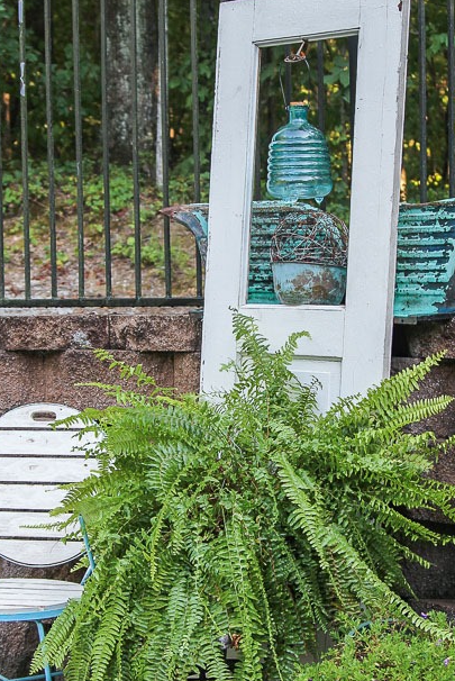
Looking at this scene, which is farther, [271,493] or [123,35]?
[123,35]

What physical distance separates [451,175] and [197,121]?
1086 mm

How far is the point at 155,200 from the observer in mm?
8489

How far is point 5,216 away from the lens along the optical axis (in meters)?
9.12

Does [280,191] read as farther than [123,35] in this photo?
No

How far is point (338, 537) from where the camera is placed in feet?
9.11

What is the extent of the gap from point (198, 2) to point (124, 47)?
0.82m

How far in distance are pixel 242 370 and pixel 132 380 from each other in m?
0.69

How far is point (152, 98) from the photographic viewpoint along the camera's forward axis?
28.5 ft

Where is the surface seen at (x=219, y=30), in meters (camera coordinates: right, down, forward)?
(-0.03, -1.06, 3.65)

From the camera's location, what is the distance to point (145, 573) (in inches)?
115

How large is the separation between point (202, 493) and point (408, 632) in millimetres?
746

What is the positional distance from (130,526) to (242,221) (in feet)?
3.61

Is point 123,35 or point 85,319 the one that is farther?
point 123,35

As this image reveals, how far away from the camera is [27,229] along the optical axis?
4.28 meters

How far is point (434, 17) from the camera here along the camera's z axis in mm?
7987

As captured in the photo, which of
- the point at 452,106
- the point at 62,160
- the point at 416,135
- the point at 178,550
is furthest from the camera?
the point at 62,160

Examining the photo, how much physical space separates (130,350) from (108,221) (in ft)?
1.66

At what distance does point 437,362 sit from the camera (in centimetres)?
321

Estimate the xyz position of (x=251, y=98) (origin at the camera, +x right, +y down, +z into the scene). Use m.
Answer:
(0.08, -0.80, 3.53)

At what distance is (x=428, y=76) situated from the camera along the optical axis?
27.2 feet

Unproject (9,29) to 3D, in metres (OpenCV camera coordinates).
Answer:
(-1.99, -2.83, 9.75)

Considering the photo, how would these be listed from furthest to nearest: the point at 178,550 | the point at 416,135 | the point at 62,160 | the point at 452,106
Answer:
the point at 62,160, the point at 416,135, the point at 452,106, the point at 178,550
